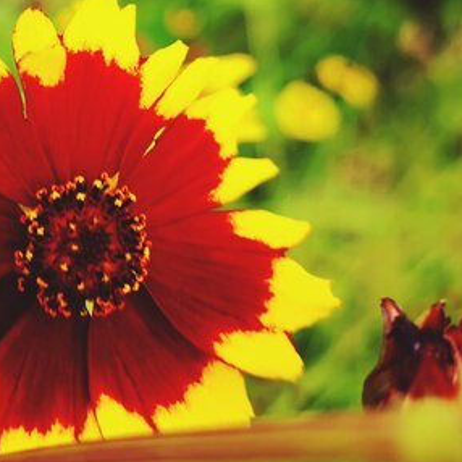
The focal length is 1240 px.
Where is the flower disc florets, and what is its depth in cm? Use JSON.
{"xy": [83, 247], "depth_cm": 9.7}
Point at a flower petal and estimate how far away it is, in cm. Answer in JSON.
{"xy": [26, 390], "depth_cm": 9.2}
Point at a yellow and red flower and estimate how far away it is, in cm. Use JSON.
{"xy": [65, 247], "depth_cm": 9.8}
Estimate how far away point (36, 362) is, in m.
0.094
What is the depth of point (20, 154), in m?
0.099
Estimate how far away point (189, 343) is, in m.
0.098
